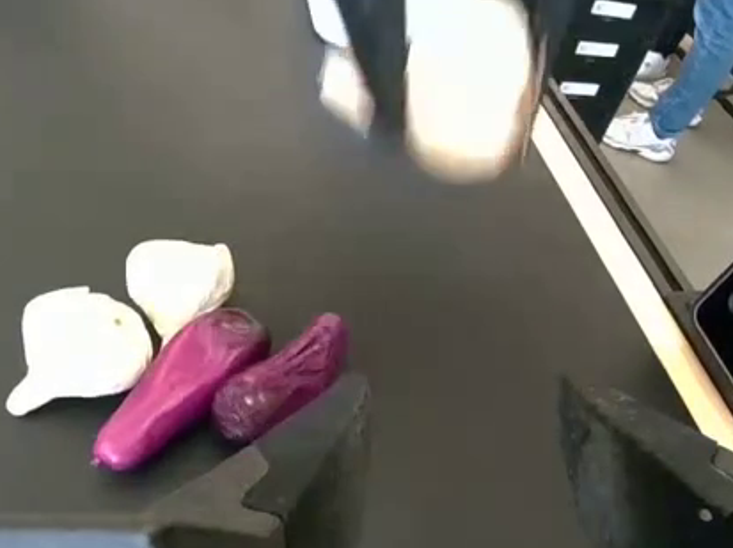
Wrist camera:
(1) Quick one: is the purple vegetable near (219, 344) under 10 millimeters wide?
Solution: No
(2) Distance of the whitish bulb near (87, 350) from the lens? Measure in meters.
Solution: Approx. 0.157 meters
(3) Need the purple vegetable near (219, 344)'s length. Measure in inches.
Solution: Approx. 2.2 inches
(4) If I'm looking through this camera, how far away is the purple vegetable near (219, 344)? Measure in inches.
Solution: Approx. 6.5 inches
